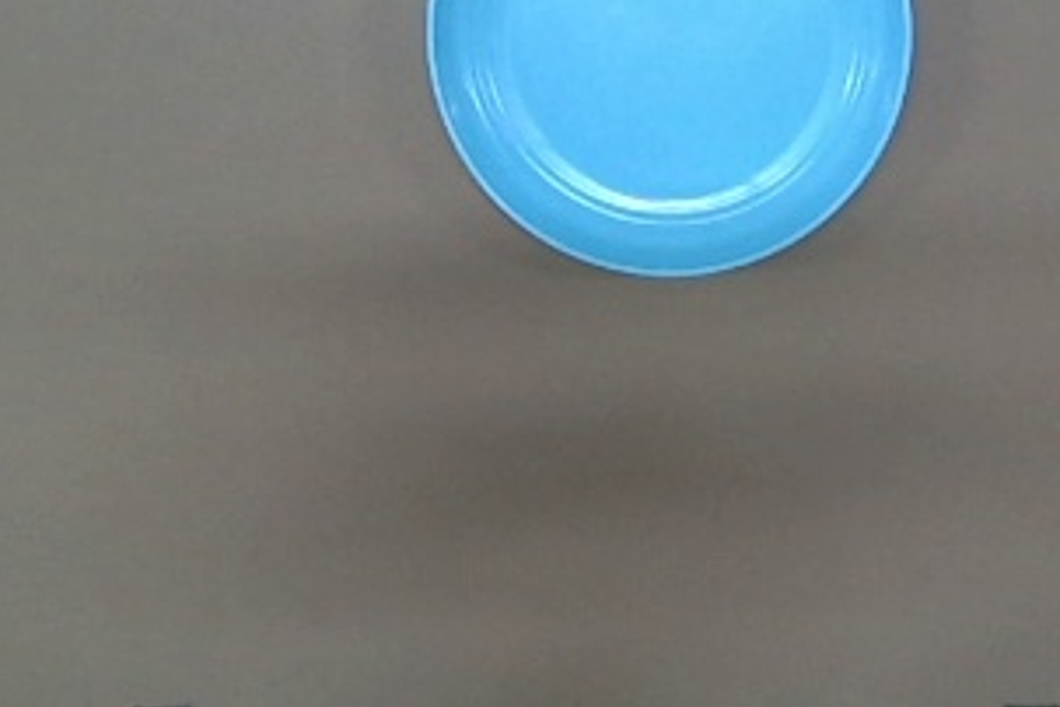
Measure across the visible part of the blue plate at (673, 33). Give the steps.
Real span ≈ 19.8 cm
Edges: (428, 33), (911, 33)
Span in the image = 911 - 428 = 483 px
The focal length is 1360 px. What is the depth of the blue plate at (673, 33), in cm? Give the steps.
Depth = focal length * real span / span in the image = 1360 * 19.8 / 483 = 55.8 cm
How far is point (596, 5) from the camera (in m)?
0.570
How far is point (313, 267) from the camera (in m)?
0.599
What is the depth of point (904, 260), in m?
0.604
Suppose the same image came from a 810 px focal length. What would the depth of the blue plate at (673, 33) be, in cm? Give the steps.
Depth = focal length * real span / span in the image = 810 * 19.8 / 483 = 33.2 cm
